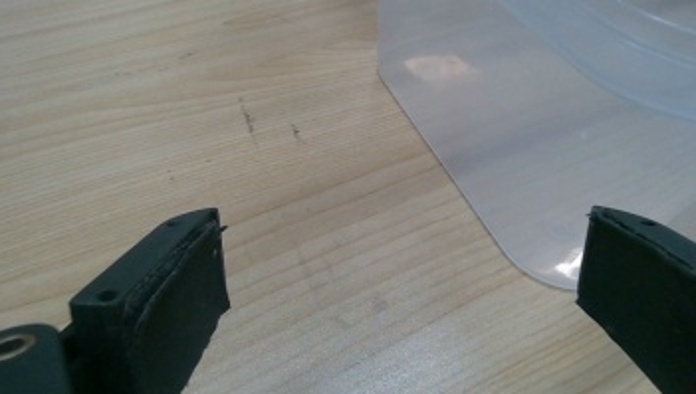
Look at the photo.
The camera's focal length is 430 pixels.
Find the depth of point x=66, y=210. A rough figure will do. Its depth is about 19 centimetres.
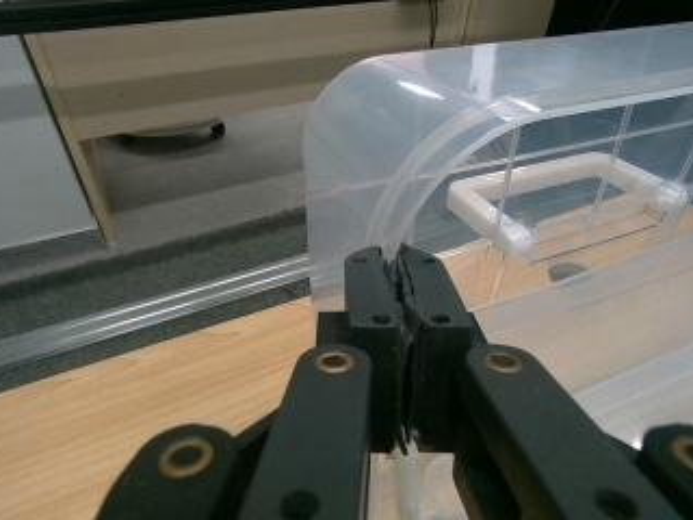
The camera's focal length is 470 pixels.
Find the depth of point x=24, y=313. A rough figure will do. Its depth is about 115 centimetres.
